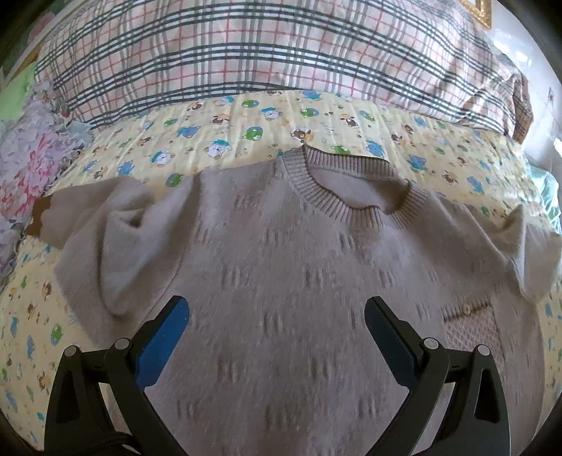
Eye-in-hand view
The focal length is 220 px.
<question>Please tell me the depth of the sweater seen at (281,281) as seen from the camera. Round it.</question>
<answer>About 7 inches.</answer>
